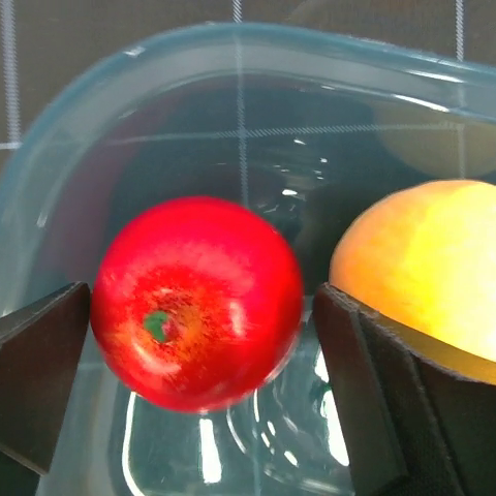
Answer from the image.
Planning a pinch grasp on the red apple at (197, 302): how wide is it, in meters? 0.071
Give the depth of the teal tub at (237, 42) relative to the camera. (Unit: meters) 0.193
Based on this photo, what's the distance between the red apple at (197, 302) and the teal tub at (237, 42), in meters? 0.135
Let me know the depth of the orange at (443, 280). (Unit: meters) 0.127
